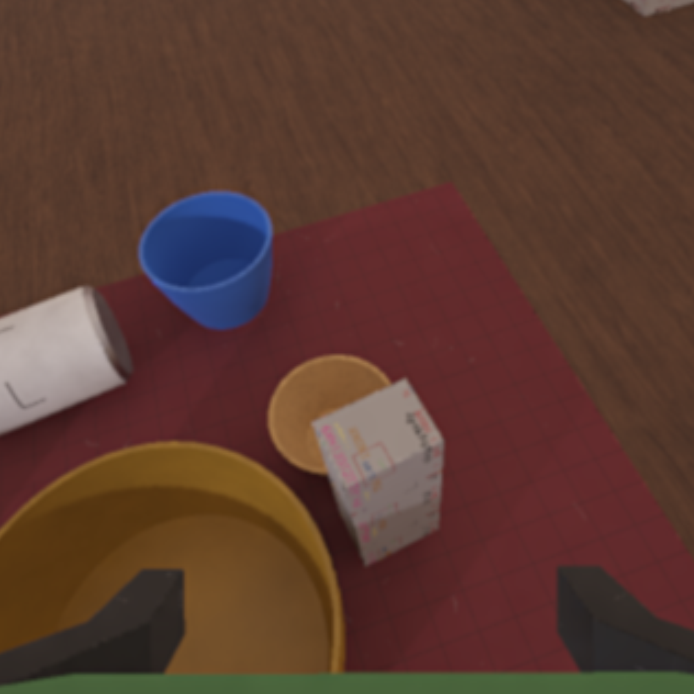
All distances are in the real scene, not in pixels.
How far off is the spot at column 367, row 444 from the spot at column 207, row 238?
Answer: 11.1 inches
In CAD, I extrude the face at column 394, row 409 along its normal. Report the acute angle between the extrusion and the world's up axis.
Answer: 0 deg
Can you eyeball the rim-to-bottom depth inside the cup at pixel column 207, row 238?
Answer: 2.4 inches
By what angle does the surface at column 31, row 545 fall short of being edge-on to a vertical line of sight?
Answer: 4 deg
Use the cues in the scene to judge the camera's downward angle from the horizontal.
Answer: 57 deg
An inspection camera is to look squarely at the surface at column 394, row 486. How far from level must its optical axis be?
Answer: 0 deg
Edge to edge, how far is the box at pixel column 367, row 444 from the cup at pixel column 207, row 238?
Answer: 6.0 inches
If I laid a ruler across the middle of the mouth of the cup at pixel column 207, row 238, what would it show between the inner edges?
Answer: 3.6 inches
